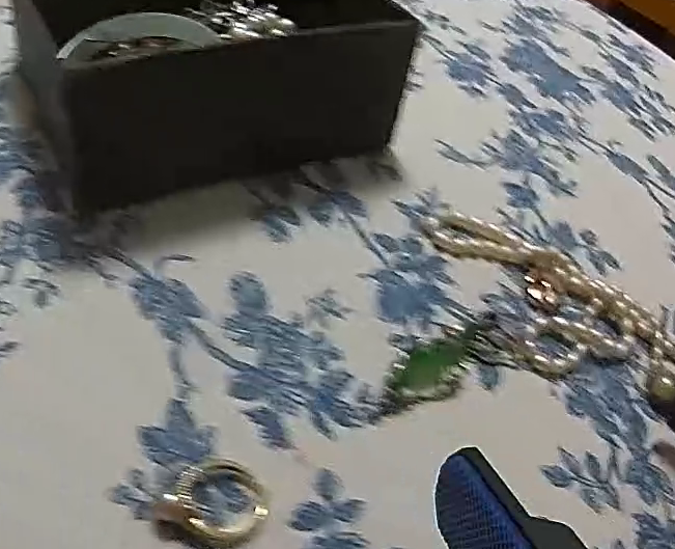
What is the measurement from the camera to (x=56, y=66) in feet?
0.540

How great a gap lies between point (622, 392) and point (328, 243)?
0.363ft

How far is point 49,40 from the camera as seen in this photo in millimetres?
165

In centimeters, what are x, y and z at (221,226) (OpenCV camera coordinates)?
(-3.8, -1.6, 20.7)

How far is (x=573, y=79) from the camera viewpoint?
341 millimetres

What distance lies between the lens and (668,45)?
1.207 meters

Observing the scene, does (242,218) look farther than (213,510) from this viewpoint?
Yes

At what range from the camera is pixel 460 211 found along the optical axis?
23.7 cm

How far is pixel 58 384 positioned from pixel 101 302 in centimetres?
3.0

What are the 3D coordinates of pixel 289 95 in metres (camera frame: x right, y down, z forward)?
(-0.014, -0.059, 0.207)

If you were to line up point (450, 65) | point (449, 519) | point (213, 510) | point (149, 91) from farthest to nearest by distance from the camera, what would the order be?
1. point (450, 65)
2. point (149, 91)
3. point (213, 510)
4. point (449, 519)

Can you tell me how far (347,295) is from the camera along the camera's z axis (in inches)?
7.78

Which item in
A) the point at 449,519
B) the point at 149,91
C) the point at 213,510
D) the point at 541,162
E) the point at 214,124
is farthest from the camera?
the point at 541,162

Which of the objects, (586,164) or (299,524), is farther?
(586,164)

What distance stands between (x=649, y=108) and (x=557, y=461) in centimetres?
26.0

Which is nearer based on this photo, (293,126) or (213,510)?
(213,510)

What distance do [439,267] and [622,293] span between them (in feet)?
0.234

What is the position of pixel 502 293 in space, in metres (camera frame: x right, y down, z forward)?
(0.056, 0.006, 0.211)

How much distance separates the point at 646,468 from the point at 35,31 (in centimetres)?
24.1

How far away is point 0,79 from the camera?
0.249 m

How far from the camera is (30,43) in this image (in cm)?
20.4

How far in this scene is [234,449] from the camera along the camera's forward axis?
0.155 meters

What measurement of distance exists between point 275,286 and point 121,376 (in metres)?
0.055
